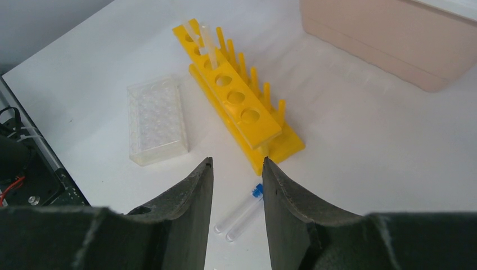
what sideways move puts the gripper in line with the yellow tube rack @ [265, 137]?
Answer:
right by 2.9 centimetres
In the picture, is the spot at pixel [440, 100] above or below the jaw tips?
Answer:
above
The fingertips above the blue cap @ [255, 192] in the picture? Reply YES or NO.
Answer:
YES
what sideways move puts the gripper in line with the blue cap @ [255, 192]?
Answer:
right by 2.2 centimetres
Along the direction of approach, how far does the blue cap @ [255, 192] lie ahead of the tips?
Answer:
6.0 centimetres
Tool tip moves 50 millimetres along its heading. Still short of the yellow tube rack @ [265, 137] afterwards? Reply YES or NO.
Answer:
YES
